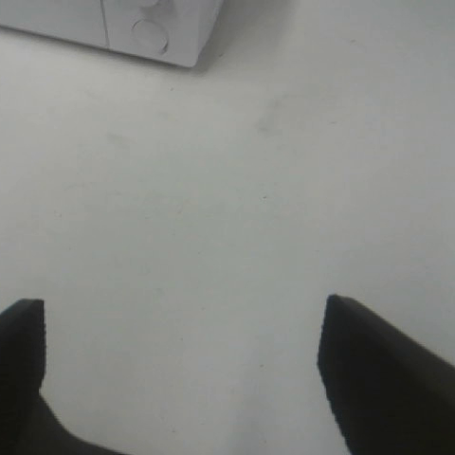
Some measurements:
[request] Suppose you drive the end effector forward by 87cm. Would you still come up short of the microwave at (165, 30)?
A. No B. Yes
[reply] A
